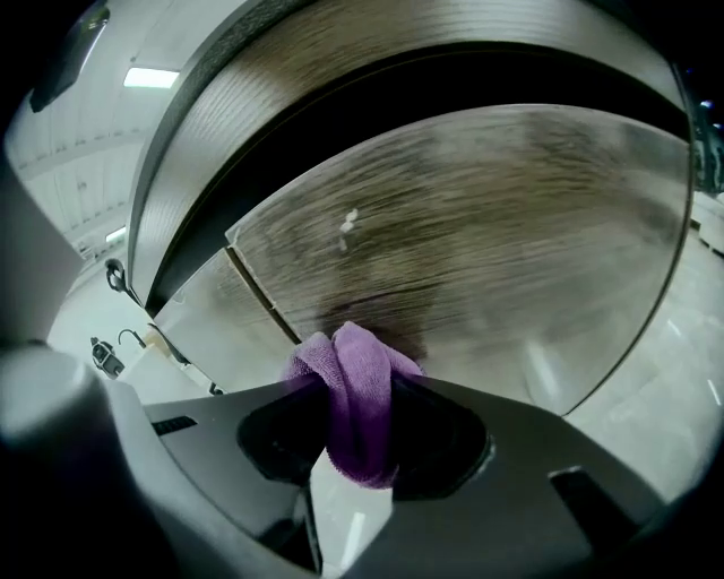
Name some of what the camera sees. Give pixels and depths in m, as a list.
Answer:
- purple cloth (356, 397): 0.081 m
- wood-grain cabinet door (487, 227): 0.057 m

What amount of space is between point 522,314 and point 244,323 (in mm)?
190

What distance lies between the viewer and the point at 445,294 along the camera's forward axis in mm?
78

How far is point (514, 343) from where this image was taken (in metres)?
0.103

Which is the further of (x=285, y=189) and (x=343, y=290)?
(x=343, y=290)

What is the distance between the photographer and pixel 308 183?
0.060 m

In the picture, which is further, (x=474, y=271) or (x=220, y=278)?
(x=220, y=278)

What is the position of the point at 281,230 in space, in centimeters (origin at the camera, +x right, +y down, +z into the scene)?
(-3.8, -2.7, 7.3)

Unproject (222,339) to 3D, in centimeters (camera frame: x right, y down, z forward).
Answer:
(-15.0, 5.4, 14.8)

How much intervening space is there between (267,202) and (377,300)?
7.0 centimetres

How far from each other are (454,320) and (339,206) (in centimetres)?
7.9

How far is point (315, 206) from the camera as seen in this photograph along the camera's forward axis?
2.56 inches

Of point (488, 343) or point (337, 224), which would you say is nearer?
point (337, 224)

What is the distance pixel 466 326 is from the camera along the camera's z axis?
8.6 centimetres

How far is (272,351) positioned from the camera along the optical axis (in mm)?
136

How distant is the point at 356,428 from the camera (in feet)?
0.262

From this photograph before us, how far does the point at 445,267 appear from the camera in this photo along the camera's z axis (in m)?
0.070

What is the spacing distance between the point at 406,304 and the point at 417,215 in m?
0.043
